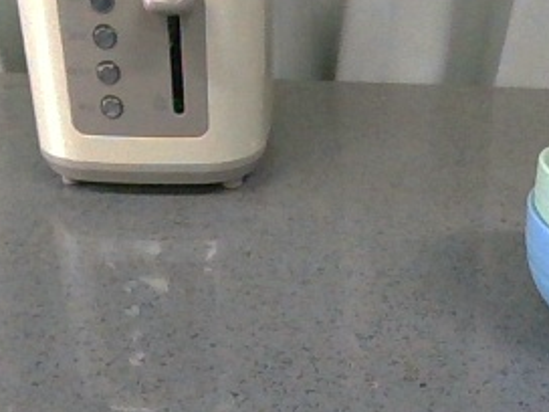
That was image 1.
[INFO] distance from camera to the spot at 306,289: 439 millimeters.
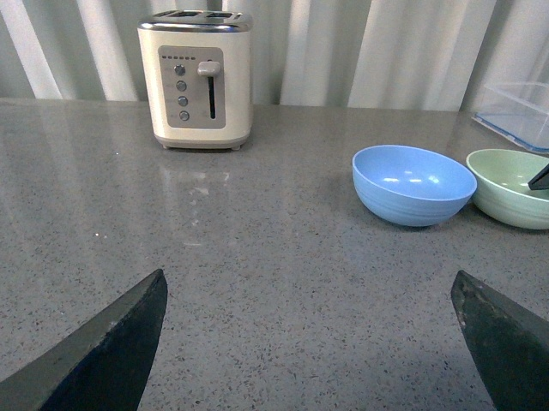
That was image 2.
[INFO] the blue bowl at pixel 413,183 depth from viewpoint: 441 millimeters.
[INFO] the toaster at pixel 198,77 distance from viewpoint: 462 millimeters.
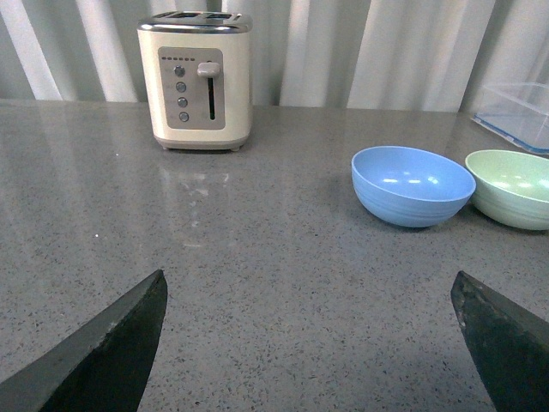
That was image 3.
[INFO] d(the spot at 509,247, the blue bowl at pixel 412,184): 131 millimeters.
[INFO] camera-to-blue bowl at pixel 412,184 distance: 442 millimeters.
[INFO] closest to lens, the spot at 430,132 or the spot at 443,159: The spot at 443,159.
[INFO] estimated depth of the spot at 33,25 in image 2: 661 millimeters.
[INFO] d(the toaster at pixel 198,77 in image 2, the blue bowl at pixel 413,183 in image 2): 318 millimeters.
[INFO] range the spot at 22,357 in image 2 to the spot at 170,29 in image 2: 389 millimeters.
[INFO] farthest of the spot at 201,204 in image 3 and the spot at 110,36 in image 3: The spot at 110,36 in image 3.
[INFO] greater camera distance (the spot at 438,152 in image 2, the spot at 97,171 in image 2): The spot at 438,152 in image 2.
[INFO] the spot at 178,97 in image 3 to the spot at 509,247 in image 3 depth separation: 113 millimeters.
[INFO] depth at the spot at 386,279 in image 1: 451 millimeters.
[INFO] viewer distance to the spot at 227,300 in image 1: 430 millimeters.
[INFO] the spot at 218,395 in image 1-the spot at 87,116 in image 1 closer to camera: The spot at 218,395 in image 1.
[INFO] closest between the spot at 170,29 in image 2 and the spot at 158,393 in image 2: The spot at 158,393 in image 2.
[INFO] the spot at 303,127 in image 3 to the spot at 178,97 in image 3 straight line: 276 millimeters.
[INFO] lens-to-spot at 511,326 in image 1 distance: 405 millimeters.
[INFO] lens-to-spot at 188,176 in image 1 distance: 538 millimeters.
